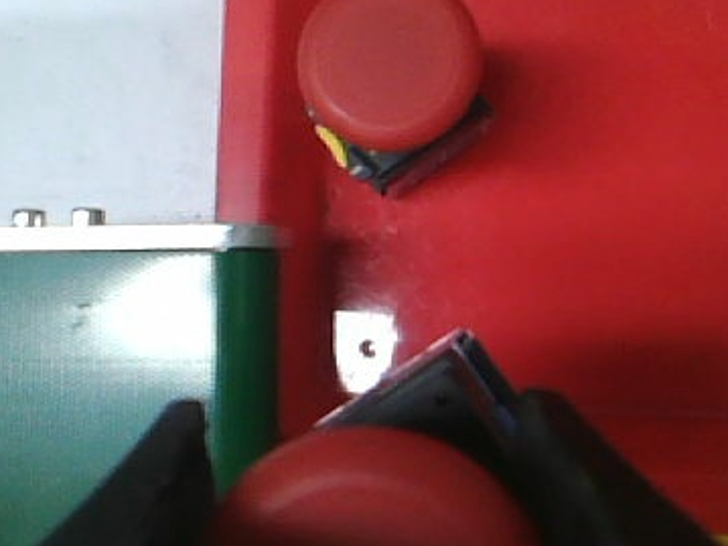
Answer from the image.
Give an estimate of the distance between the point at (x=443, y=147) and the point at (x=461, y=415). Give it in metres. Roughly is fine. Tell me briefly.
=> Around 0.14 m, point to point.
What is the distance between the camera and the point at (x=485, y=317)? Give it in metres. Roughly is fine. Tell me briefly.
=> Around 0.27 m.
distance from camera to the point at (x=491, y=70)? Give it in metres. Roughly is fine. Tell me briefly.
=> About 0.27 m from the camera.
